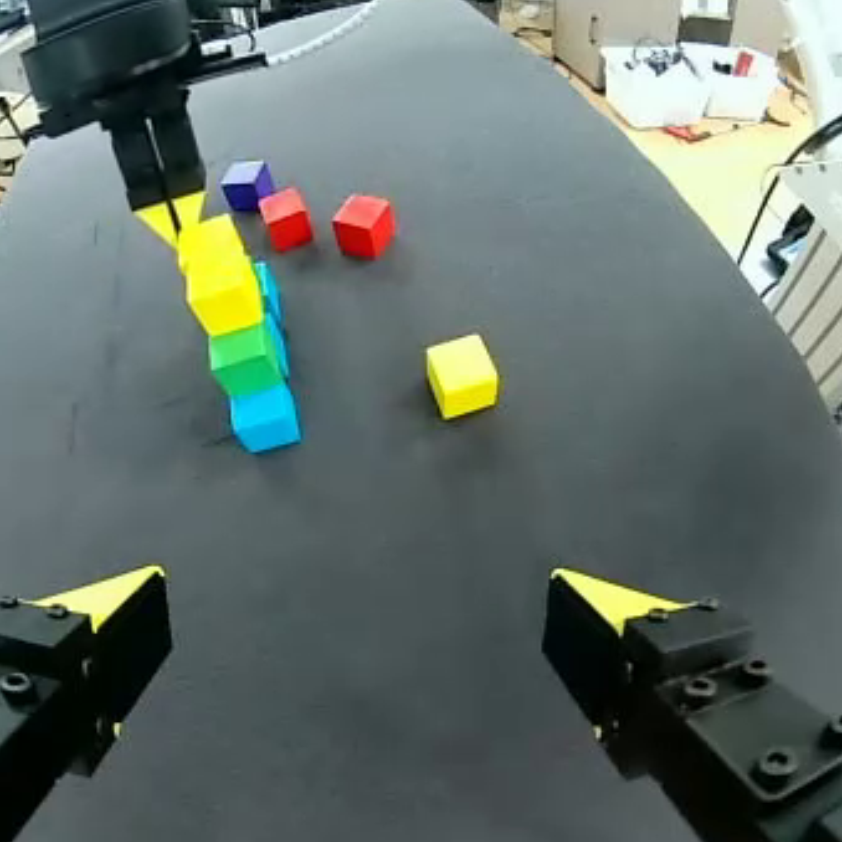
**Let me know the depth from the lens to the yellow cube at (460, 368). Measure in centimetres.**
27 centimetres from the camera.

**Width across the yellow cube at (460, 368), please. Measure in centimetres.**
Around 3 centimetres across.

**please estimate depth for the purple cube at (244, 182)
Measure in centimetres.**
Approximately 39 centimetres.

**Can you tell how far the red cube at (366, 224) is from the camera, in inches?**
Approximately 13 inches.

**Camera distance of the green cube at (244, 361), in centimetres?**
26 centimetres or so.

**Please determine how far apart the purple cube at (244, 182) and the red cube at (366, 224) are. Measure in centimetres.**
approx 12 centimetres

